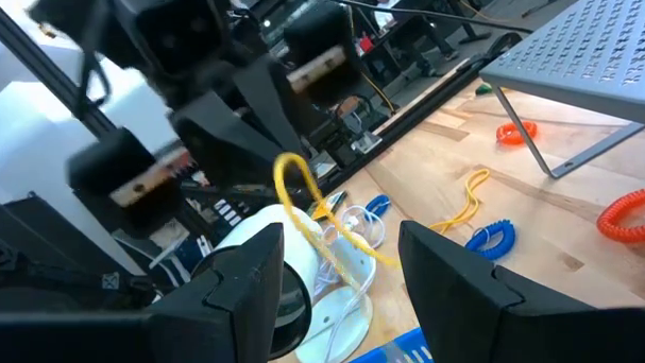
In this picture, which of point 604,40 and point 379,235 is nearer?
point 604,40

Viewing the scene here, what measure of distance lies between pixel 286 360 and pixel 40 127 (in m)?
3.815

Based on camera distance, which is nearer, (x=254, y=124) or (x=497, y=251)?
(x=254, y=124)

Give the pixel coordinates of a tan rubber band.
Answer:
(298, 190)

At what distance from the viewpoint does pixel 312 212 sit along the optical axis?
0.743 meters

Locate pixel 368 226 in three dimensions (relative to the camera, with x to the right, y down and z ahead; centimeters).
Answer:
(6.9, 6.8, 52.4)

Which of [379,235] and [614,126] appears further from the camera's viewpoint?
[379,235]

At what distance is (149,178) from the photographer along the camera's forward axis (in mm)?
195

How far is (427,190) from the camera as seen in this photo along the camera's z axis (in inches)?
19.90

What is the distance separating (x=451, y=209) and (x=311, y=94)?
0.273 metres

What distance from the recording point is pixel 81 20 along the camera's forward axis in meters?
0.208

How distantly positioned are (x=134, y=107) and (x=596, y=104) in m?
3.660

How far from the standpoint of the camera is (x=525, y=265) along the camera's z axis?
296 mm

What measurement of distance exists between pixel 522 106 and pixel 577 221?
0.276 m

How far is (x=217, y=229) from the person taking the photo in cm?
80.9

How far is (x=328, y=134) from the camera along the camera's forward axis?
74.7cm

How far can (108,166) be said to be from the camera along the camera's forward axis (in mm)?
178

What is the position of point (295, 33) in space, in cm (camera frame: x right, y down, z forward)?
(-1.6, -8.9, 20.8)
